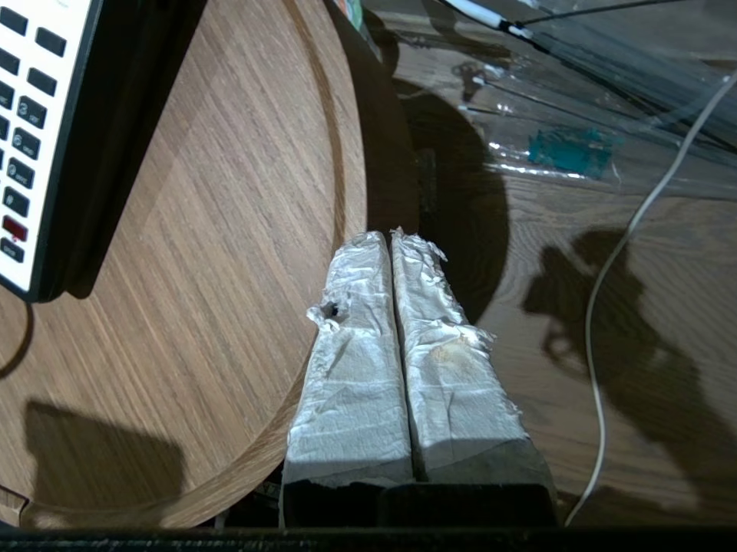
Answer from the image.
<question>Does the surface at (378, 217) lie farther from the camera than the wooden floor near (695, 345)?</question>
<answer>No</answer>
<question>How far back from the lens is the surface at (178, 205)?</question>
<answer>I'd estimate 24.9 cm.</answer>
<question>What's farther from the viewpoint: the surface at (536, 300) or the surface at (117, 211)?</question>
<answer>Probably the surface at (536, 300).</answer>
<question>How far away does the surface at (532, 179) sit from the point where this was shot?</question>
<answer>Roughly 76.3 cm from the viewpoint.</answer>
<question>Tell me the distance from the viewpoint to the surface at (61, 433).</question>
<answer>Estimated at 28.9 cm.</answer>
